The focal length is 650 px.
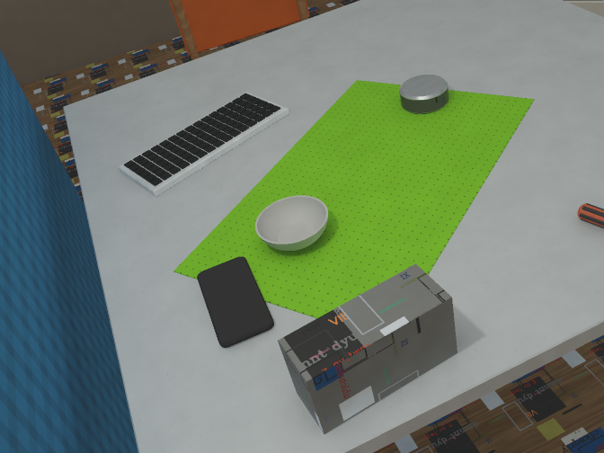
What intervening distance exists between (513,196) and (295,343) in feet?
1.395

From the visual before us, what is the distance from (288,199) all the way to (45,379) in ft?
1.345

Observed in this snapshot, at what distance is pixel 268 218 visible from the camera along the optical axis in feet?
3.144

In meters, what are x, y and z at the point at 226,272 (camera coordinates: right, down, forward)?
(-0.104, 0.064, 0.910)

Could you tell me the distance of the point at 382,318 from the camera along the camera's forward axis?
67.3 centimetres

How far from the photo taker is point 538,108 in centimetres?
107.1

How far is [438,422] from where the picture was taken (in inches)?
61.80

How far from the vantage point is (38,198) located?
110.8cm

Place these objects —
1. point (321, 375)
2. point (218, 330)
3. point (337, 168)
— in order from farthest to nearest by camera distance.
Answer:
point (337, 168) → point (218, 330) → point (321, 375)

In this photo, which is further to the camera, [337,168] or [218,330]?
[337,168]

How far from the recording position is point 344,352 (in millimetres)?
650

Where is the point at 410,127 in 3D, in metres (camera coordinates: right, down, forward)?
(0.185, -0.169, 1.107)

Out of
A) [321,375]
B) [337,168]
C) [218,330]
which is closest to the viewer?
[321,375]

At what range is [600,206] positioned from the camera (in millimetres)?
864

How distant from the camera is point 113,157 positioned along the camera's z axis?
124.4 cm

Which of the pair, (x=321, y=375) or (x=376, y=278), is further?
(x=376, y=278)

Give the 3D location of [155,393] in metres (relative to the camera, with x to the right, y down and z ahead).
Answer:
(-0.175, 0.199, 0.787)

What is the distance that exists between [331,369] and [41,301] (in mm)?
422

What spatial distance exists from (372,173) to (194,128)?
38.6cm

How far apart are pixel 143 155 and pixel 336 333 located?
0.658 metres

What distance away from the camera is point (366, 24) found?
146.7cm

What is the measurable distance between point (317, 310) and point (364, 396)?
16.3 cm
